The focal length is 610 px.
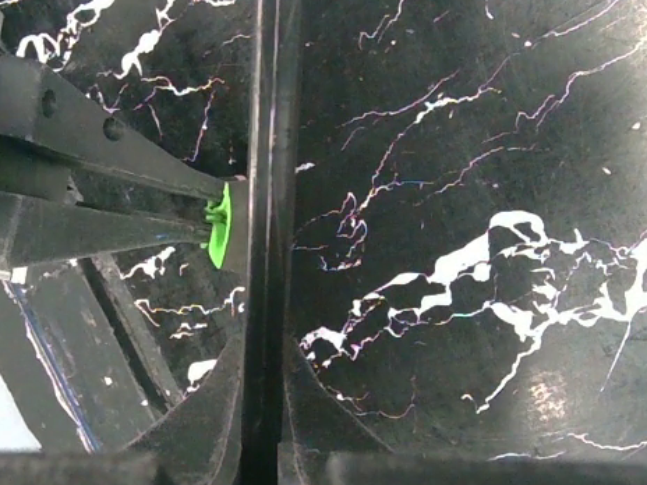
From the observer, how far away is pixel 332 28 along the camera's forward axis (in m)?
0.26

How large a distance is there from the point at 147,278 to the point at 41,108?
0.18 metres

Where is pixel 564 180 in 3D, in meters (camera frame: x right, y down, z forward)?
(0.090, -0.023, 0.237)

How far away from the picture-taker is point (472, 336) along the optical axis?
0.27 meters

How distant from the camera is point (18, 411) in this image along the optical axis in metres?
0.41

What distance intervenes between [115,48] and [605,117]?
0.753 feet

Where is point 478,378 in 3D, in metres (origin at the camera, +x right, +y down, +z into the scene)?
(0.067, 0.060, 0.268)

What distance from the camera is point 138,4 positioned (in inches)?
11.62

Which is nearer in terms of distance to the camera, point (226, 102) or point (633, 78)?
point (633, 78)

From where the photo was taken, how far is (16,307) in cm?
38.4

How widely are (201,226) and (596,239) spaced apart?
0.15 m

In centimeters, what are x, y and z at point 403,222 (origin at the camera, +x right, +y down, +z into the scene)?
(3.4, -0.8, 26.5)

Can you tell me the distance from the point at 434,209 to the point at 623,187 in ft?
0.23

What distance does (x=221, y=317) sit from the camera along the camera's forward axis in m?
0.32

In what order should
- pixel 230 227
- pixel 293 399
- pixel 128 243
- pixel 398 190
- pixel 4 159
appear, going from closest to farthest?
1. pixel 293 399
2. pixel 4 159
3. pixel 128 243
4. pixel 230 227
5. pixel 398 190

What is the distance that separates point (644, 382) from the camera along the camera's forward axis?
0.24 meters

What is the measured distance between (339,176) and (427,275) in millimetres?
58

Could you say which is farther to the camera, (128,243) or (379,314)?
(379,314)

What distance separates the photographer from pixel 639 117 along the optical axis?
0.22 metres

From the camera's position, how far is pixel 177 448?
7.7cm

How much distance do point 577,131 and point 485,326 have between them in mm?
85

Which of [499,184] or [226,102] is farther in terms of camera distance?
[226,102]

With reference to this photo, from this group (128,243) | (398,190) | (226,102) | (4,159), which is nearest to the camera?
(4,159)
